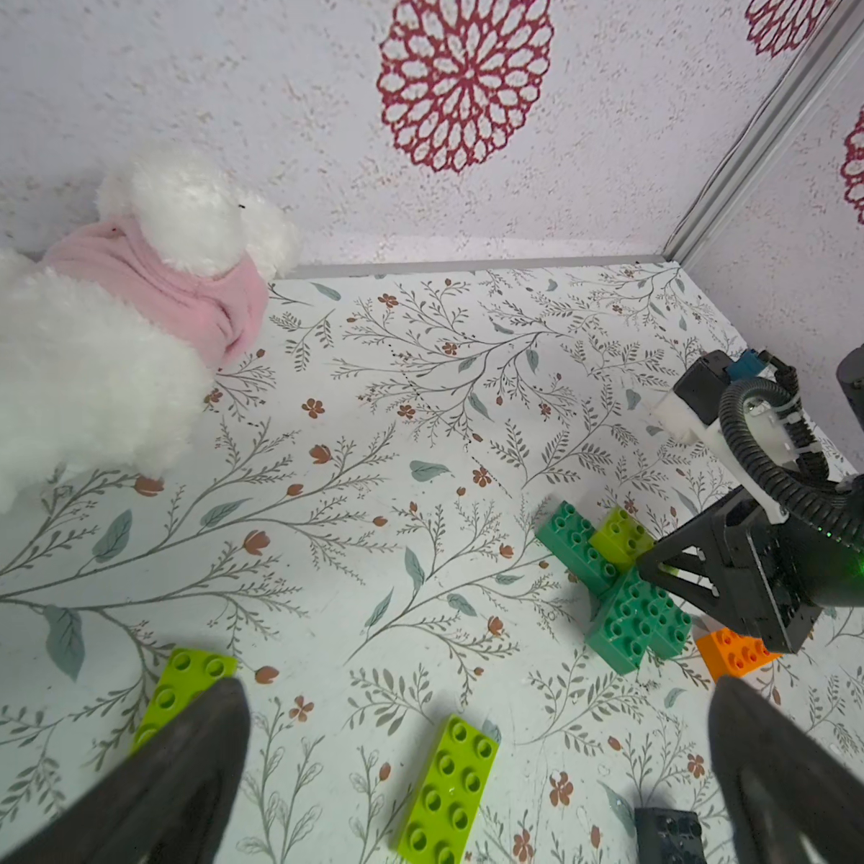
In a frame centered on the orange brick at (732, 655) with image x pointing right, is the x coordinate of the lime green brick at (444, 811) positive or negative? negative
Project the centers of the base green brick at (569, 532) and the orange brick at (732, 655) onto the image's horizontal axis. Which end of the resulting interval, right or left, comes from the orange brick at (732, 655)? right
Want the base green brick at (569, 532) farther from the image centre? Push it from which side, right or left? left
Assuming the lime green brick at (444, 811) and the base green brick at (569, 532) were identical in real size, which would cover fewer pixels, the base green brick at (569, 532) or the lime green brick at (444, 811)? the base green brick
